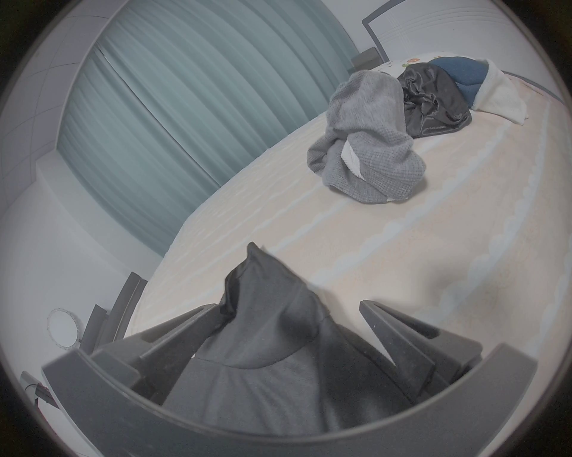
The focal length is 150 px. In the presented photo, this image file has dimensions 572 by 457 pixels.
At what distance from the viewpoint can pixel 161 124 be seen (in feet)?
3.163

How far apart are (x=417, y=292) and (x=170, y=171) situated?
5.904 ft

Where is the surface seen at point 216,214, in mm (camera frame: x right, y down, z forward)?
(-271, -57, 576)

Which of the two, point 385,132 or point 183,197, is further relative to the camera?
point 183,197

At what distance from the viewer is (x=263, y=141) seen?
3.875 feet

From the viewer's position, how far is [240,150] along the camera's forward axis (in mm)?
1213

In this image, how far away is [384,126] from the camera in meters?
0.121

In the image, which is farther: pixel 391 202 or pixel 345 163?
pixel 345 163

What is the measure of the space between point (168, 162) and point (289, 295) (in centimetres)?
169.5

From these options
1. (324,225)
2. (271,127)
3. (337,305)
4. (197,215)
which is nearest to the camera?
(337,305)

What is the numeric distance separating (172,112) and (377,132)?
158.2cm

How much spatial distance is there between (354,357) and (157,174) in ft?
6.244

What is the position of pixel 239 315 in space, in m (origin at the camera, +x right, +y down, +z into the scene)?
(-0.050, 0.095, 0.152)

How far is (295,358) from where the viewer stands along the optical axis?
0.308ft

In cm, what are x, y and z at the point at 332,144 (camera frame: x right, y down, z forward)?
(8.1, -14.4, 24.0)

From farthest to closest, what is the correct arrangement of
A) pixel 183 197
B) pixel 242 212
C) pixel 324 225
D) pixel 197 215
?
1. pixel 183 197
2. pixel 197 215
3. pixel 242 212
4. pixel 324 225

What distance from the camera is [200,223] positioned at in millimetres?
680

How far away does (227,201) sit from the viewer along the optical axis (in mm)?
590

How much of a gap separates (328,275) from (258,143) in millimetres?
1321

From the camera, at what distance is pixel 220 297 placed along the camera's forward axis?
0.215m

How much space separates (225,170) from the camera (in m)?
1.314

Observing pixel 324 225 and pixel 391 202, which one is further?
pixel 324 225
